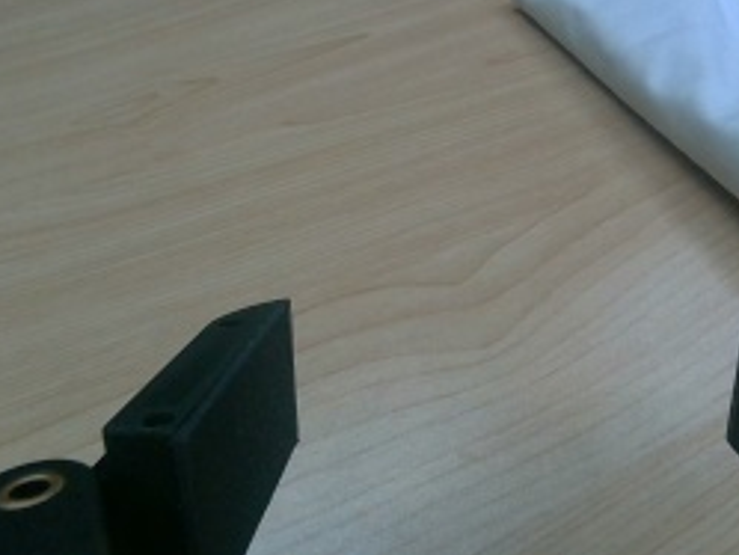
Query: Depth difference? the point at (63, 19) vs. the point at (304, 375). (in inches) No need to be exact. Number only.
Result: 7
Query: Determine the distance from the point at (259, 161) to the point at (313, 7). (in inches) No need to be exact. Number only.
Result: 5
Query: Say the depth of the point at (598, 381). (in inches) No need to be exact. Number only.
Result: 6
Query: Please tell me the depth of the point at (259, 161) as seen from the camera. (in inches) No need to be exact. Number only.
Result: 10
Query: What's the as-the-crow-flies distance from the point at (606, 274) to the point at (63, 19)? (in inches) No need to be exact. Number only.
Result: 12
Query: Camera distance of the point at (606, 274)? (in inches) No need to be exact. Number only.
Result: 7
Query: How much distance separates the camera from the point at (375, 262)? (in inches) No need to be exact. Number only.
Result: 8
Query: How far from the camera would you say the point at (313, 7) is? (in inches) No need to be exact. Number only.
Result: 13
